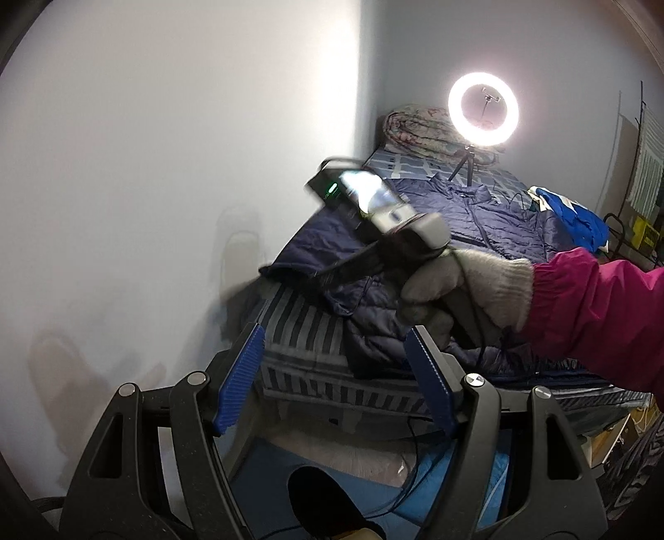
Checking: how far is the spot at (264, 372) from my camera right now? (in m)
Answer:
Maybe 0.360 m.
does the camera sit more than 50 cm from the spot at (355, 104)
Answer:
Yes
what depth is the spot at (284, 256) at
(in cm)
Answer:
Depth: 49.7 cm.
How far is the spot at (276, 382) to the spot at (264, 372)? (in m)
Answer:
That's roughly 0.024 m.
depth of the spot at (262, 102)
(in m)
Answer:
Its depth is about 0.331 m.
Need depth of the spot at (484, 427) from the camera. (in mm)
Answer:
Somewhere near 51 mm.
